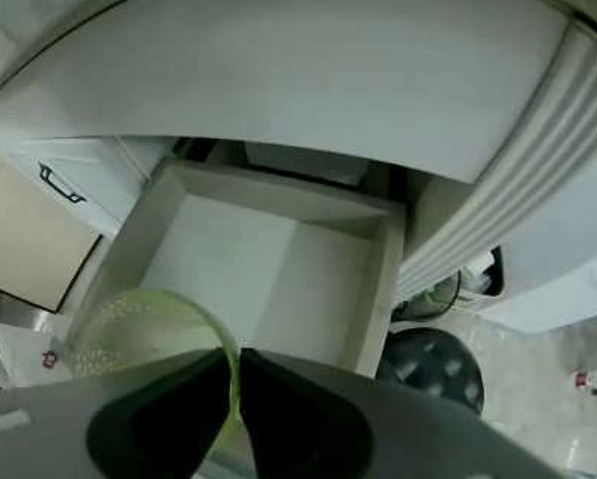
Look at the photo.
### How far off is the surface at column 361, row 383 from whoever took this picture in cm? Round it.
Approximately 7 cm

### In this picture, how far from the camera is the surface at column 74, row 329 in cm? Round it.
Approximately 14 cm

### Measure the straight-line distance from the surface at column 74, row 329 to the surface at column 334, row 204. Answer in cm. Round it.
Approximately 27 cm

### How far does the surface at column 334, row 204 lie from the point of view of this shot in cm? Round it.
Approximately 20 cm

